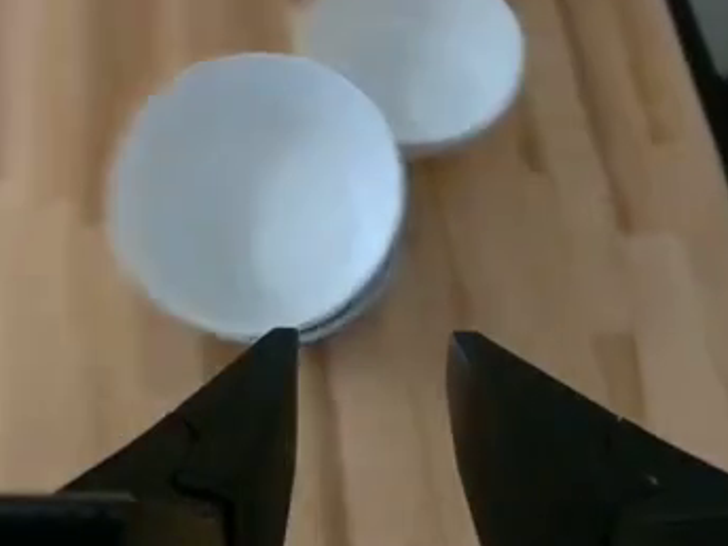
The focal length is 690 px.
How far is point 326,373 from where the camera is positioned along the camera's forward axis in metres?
0.46

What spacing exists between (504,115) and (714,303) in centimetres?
20.5

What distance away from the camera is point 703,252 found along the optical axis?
0.52 meters

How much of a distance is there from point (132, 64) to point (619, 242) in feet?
1.29

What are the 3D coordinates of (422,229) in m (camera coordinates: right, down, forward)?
(0.041, -0.032, 0.501)

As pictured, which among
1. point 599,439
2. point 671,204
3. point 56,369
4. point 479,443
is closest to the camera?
point 599,439

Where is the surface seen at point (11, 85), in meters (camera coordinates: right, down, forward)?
(-0.270, -0.144, 0.502)

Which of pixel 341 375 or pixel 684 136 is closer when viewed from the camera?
pixel 341 375

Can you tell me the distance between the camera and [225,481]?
0.06 meters

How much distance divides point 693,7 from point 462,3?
0.22 m

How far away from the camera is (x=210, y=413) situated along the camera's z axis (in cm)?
7.5

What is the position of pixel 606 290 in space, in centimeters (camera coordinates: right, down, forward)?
(17.2, 1.2, 50.2)

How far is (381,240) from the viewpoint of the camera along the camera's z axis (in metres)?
0.36

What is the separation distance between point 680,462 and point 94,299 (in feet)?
1.47

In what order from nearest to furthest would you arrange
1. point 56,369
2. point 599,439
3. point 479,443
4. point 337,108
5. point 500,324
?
1. point 599,439
2. point 479,443
3. point 337,108
4. point 56,369
5. point 500,324

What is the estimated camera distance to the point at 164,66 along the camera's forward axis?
0.52 metres

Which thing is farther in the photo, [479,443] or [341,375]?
[341,375]

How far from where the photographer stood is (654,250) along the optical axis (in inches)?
20.29

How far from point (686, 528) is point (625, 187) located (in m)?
0.51

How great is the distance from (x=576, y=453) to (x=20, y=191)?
0.50 m

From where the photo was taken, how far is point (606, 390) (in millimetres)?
480

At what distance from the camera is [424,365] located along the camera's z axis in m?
0.47

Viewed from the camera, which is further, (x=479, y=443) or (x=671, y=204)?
(x=671, y=204)
